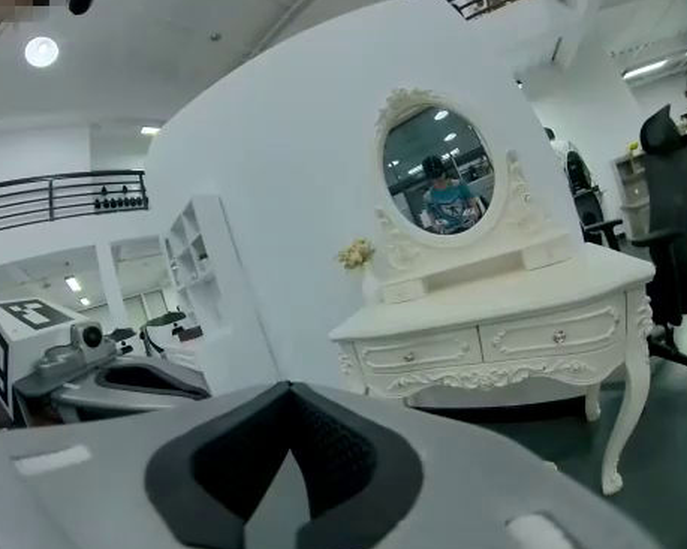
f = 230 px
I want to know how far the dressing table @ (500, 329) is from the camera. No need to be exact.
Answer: 55 centimeters
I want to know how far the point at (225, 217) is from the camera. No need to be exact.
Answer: 168 centimeters
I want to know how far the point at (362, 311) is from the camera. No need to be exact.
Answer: 99 centimeters
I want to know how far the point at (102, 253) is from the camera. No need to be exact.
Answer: 200 centimeters
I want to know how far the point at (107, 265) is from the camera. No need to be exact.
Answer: 205 centimeters
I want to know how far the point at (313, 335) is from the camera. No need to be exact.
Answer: 146 centimeters
